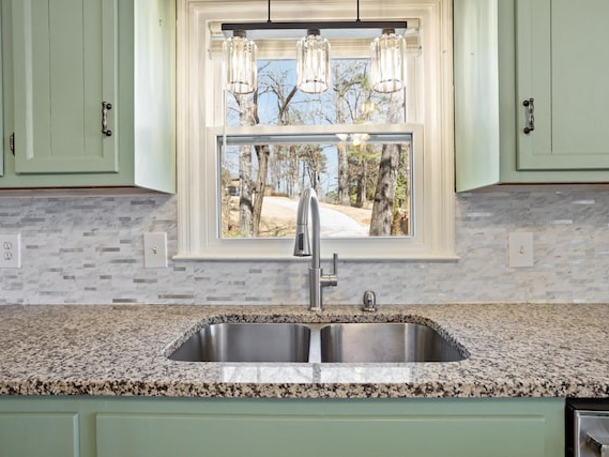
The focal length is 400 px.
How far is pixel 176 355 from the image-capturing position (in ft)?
3.58

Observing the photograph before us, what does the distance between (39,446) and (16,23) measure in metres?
1.15

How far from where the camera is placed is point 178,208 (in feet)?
4.91

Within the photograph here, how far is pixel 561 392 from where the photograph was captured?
2.46 ft

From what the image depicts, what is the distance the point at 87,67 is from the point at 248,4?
0.66m

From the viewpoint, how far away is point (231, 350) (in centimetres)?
133

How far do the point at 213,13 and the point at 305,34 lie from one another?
356mm

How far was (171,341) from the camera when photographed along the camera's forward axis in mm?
1044

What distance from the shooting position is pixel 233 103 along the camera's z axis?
5.16 feet

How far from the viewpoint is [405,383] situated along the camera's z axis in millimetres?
761

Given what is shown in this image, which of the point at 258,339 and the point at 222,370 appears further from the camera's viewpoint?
the point at 258,339

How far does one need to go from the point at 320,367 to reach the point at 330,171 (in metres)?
0.87

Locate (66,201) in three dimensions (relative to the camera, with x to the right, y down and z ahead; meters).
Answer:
(-0.89, -0.10, 1.51)

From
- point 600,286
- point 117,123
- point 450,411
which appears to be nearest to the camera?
point 450,411

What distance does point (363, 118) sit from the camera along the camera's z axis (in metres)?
1.55

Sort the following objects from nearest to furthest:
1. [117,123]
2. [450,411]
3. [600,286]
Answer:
[450,411] < [117,123] < [600,286]

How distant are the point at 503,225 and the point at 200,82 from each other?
1238mm

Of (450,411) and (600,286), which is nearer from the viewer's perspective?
(450,411)

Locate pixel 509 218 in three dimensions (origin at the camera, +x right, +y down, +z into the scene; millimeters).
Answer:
(744, -35, 1425)

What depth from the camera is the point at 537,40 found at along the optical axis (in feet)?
3.64

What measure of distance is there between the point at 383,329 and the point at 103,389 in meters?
0.84

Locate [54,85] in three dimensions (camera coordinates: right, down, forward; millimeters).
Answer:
(-732, -420, 1180)
